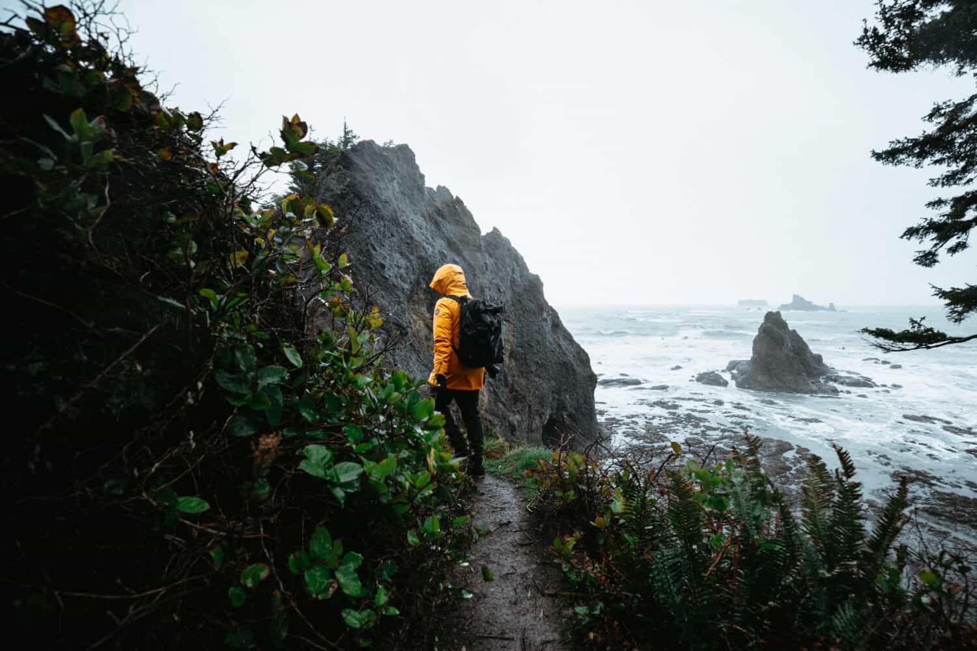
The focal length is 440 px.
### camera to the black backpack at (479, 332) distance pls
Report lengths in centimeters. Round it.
Roughly 369 cm

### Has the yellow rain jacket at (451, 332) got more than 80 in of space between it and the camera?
Yes

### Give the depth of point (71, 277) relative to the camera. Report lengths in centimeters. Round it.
Roughly 146 cm

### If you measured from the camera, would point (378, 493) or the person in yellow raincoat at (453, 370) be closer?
Point (378, 493)

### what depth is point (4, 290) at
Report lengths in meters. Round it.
Roughly 1.39 m

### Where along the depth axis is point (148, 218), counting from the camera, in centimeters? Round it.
Roughly 165 cm

